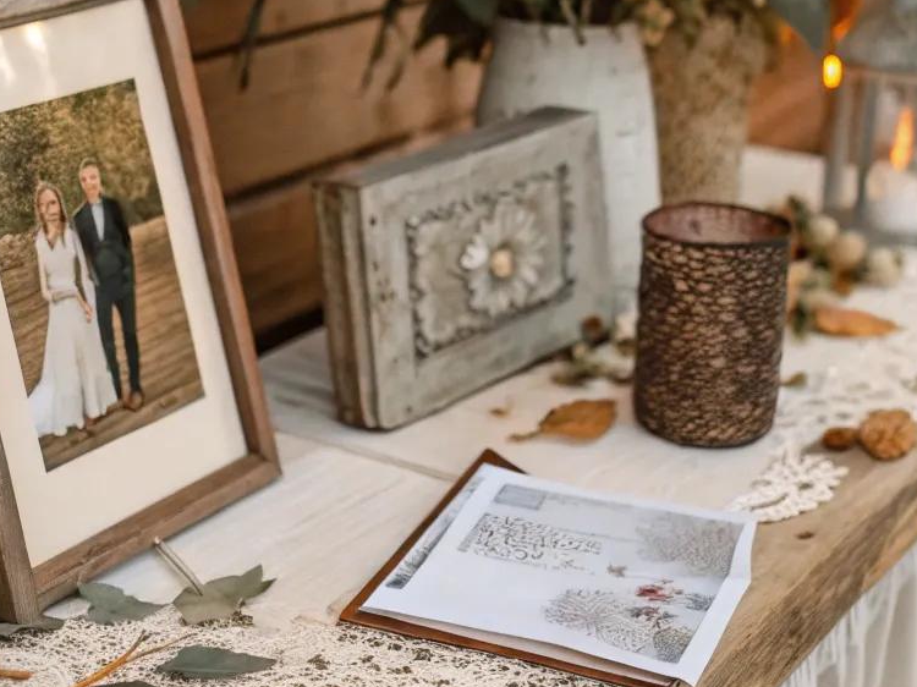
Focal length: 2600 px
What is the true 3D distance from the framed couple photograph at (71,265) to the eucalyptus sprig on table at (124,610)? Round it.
0.2 m.
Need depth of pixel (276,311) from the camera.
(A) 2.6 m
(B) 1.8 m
(B)
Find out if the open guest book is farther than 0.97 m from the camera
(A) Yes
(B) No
(A)
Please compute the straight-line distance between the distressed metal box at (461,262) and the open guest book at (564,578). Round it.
0.3 m.
